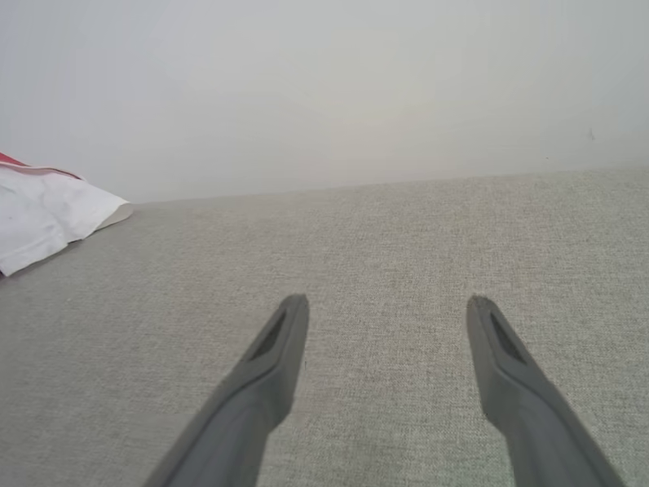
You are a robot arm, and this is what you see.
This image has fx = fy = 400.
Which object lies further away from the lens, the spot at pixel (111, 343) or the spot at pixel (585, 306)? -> The spot at pixel (111, 343)
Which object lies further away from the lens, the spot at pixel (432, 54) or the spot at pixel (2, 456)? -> The spot at pixel (432, 54)
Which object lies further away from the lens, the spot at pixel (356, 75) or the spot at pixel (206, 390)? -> The spot at pixel (356, 75)
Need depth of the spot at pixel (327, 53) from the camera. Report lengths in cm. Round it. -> ~50 centimetres
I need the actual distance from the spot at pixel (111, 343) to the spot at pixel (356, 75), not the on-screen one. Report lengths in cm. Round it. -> ~40 centimetres
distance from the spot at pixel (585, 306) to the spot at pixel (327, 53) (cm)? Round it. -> ~43 centimetres
